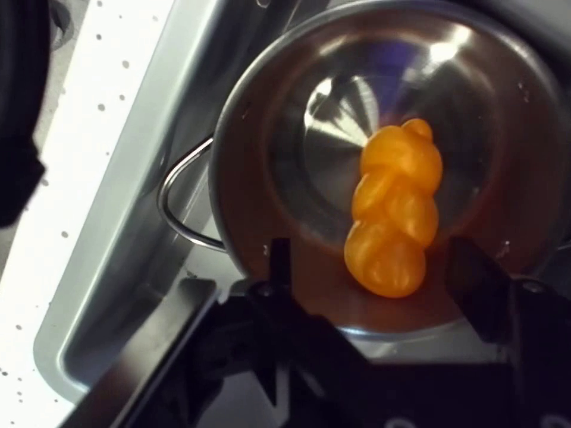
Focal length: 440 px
How much more distant than point (146, 35) is point (317, 241)? Round it.
5 centimetres.
What's the camera depth reading for the silver pot @ (253, 178)? Round it.
17 centimetres.
Is point (164, 163) more than 10 centimetres from where the picture was taken? Return a boolean.
True
the depth at point (226, 201)? Round it.
16 centimetres.
In three-dimensional space, how far apart are the silver pot @ (253, 178) and point (146, 35)? Round it.
6 centimetres.
Nearer to camera: point (187, 323), or point (20, 225)?
Point (187, 323).
